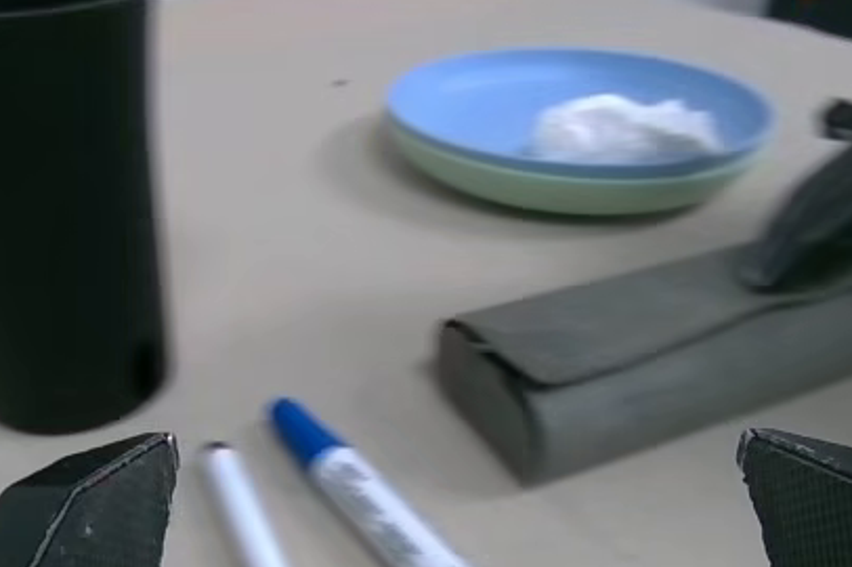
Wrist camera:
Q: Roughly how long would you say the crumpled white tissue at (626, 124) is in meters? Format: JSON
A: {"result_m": 0.078}
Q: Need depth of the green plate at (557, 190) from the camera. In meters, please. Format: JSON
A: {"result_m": 0.352}
